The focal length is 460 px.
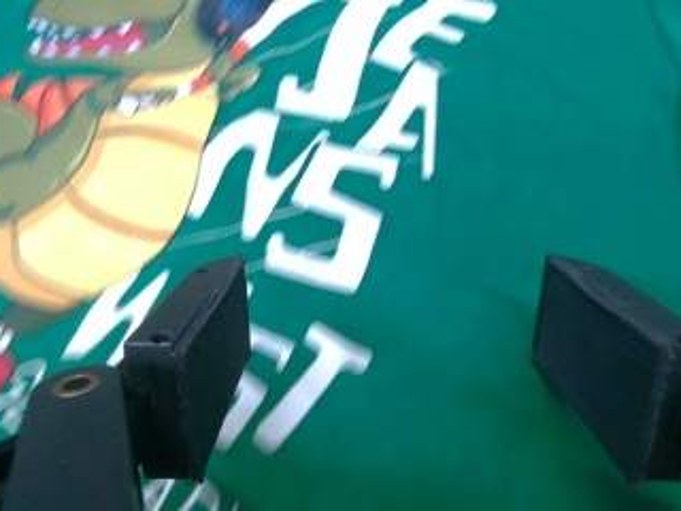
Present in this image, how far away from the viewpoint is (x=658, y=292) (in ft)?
0.39

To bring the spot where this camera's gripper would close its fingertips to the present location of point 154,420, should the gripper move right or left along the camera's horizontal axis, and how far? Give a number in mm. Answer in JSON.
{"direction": "left", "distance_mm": 39}

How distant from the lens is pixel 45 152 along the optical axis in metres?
0.16

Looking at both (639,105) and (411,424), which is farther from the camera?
(639,105)

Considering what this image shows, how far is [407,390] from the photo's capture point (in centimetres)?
11.7

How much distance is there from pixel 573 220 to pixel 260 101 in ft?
0.36

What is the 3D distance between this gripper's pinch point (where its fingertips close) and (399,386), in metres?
0.03

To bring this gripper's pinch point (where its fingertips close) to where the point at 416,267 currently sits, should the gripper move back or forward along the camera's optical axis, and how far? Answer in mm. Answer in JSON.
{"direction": "forward", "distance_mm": 19}

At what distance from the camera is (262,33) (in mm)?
180

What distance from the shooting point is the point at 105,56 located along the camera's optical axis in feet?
0.60

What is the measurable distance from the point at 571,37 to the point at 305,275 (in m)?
0.13

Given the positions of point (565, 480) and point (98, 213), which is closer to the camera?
point (565, 480)

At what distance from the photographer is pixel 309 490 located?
0.363 ft

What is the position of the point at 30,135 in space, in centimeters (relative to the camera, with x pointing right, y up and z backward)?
(-11.2, 4.3, -16.9)

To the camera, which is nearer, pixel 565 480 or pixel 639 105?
pixel 565 480

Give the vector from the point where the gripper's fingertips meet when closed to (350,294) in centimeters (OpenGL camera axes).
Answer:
(-0.9, -0.5, -1.8)

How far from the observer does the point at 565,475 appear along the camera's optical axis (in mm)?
95

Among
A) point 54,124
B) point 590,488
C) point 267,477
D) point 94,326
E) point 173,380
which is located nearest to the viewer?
point 173,380

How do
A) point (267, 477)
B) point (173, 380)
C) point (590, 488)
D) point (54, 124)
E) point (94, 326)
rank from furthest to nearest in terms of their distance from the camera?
point (54, 124) → point (94, 326) → point (267, 477) → point (590, 488) → point (173, 380)

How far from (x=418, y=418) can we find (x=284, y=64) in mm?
131

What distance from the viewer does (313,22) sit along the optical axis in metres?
0.18

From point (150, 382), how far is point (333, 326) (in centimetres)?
6.5

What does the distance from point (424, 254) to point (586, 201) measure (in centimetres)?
5.2

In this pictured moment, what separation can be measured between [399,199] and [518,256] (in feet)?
0.13

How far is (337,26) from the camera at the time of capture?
17.7 cm

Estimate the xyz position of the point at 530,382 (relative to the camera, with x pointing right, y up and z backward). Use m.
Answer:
(0.041, -0.027, -0.098)

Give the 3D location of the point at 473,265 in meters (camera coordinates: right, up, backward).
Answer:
(0.038, -0.003, -0.130)
